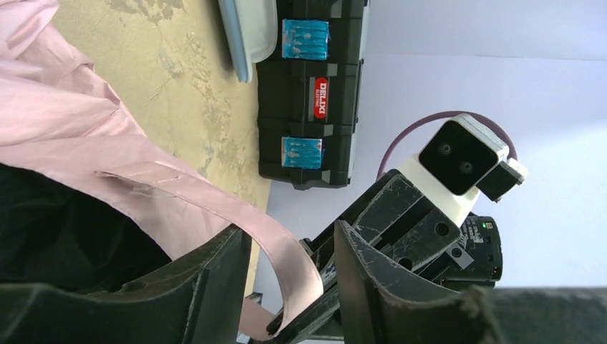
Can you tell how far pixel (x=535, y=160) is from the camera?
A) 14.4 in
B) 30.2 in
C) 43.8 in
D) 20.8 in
B
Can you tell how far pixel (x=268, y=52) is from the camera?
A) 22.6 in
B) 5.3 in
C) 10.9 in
A
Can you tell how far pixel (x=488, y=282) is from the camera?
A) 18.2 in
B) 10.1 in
B
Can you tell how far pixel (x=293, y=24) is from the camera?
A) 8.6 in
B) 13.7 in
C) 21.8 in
C
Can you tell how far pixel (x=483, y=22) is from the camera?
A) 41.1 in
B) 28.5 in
B
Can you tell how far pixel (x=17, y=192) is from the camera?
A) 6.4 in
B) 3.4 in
A
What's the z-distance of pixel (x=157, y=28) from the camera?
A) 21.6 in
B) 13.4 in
B
